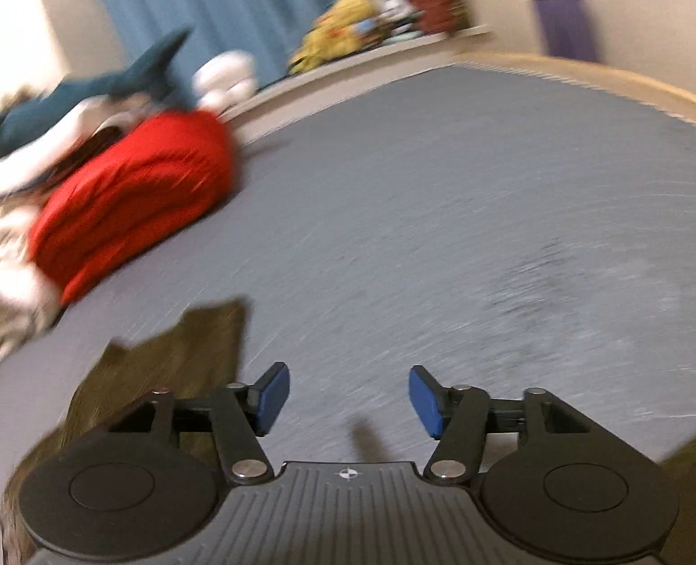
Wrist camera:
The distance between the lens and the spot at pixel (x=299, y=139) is 0.86 m.
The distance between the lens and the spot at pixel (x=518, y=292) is 0.24 m.
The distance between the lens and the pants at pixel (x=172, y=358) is 0.32 m.
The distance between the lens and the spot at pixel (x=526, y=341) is 0.21 m.
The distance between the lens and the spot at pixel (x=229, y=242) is 0.52 m.
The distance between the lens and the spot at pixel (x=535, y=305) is 0.22 m.
